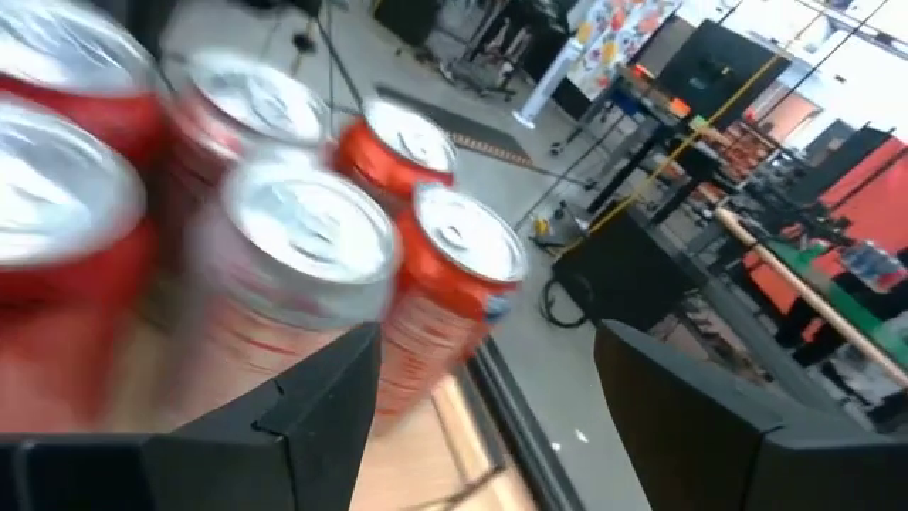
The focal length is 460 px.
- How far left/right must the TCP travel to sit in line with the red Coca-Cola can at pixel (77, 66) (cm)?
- 12.6 cm left
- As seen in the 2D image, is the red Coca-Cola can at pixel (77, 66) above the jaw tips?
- yes
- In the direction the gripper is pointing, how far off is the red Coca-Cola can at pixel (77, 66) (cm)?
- 5.6 cm
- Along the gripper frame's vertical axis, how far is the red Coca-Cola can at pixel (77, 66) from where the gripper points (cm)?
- 6.2 cm up
